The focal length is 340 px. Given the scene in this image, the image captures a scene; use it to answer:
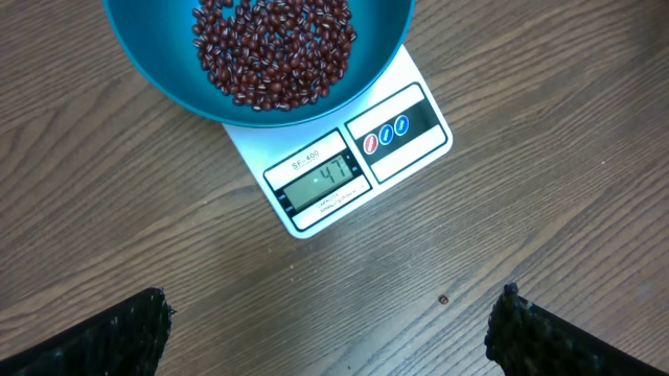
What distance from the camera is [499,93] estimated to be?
29.3 centimetres

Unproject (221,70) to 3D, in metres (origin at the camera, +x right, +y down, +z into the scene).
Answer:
(-0.079, -0.082, 0.233)

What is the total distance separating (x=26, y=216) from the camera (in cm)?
26.6

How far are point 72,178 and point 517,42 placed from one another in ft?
1.28

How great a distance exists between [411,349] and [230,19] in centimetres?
29.2

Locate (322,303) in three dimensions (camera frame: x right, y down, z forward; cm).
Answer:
(-1.1, 9.5, 28.0)

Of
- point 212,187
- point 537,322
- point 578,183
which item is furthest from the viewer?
point 578,183

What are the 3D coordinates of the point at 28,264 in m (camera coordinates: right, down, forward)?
(-0.242, 0.060, 0.265)

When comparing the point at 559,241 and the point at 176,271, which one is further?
the point at 559,241

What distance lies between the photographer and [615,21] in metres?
0.30

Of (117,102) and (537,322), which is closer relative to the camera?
(537,322)

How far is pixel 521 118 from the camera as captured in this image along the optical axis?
0.29 m

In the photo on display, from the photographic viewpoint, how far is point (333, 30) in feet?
0.78

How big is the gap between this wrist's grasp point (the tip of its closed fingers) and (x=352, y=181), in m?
0.18

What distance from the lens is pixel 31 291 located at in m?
0.27

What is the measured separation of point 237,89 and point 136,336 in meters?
0.19

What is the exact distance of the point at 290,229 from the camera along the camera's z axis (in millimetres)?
264

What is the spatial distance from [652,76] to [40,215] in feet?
1.75

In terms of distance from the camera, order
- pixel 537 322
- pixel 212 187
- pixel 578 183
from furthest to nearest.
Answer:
pixel 578 183 > pixel 212 187 > pixel 537 322

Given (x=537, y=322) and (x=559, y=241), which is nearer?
(x=537, y=322)

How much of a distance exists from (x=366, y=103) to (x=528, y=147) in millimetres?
151

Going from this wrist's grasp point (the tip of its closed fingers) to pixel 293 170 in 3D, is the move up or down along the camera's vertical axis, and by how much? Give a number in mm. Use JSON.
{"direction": "up", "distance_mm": 47}

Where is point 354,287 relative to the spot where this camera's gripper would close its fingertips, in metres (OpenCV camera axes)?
(0.017, 0.049, 0.187)

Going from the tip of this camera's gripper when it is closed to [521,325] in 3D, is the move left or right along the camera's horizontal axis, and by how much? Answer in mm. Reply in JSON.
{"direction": "right", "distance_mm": 47}

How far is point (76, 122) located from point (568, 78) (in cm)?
41.6

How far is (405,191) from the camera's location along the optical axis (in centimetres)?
28.6

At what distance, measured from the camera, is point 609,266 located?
0.30 metres
